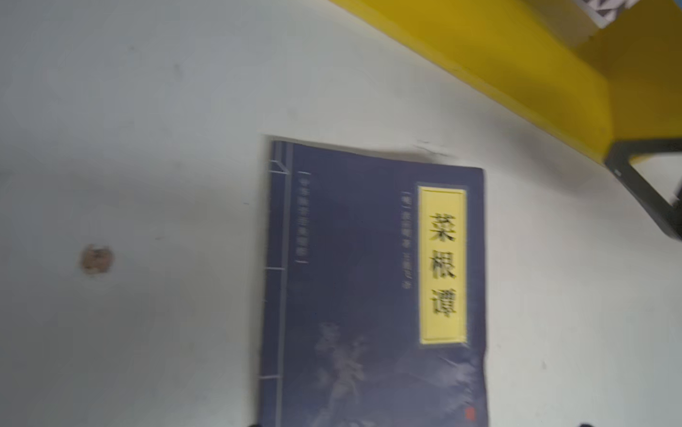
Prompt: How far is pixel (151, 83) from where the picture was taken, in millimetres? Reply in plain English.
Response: From the viewpoint of this photo, pixel (151, 83) is 186mm away.

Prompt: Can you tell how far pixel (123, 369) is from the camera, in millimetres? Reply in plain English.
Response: Pixel (123, 369) has a depth from the camera of 148mm.

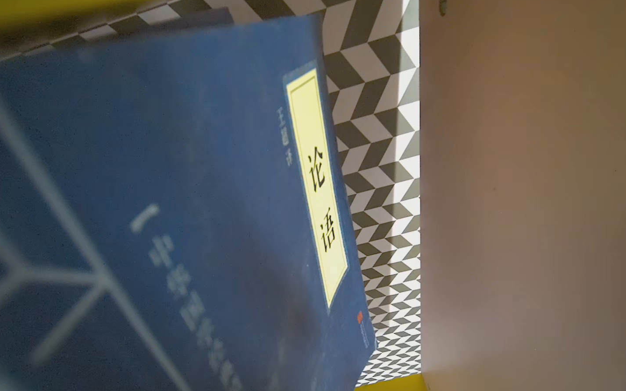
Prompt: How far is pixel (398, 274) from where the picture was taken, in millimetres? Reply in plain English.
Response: From the viewpoint of this photo, pixel (398, 274) is 327mm away.

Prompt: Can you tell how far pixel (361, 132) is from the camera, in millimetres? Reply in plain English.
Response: Pixel (361, 132) has a depth from the camera of 231mm.

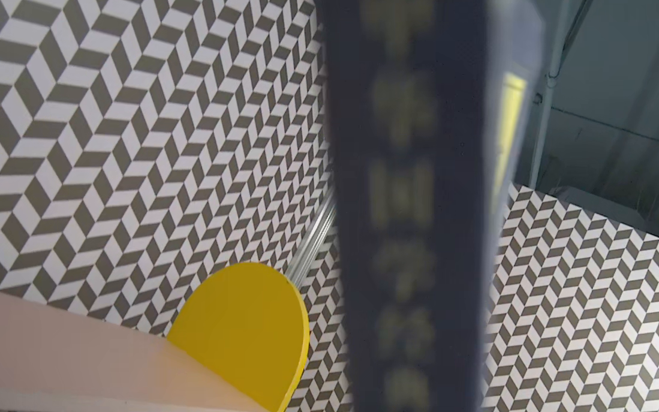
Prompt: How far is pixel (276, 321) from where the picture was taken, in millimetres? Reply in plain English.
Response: From the viewpoint of this photo, pixel (276, 321) is 468mm away.

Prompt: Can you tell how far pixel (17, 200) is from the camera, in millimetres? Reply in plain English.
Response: Pixel (17, 200) has a depth from the camera of 443mm.

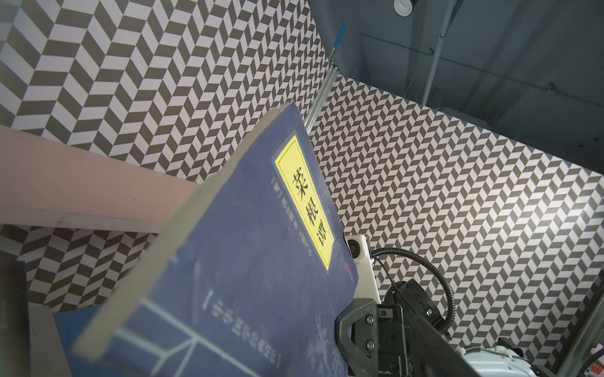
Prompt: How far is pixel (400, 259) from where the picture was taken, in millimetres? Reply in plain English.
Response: From the viewpoint of this photo, pixel (400, 259) is 679mm away.

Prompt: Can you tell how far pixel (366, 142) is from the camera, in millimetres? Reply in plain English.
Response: Pixel (366, 142) has a depth from the camera of 766mm.

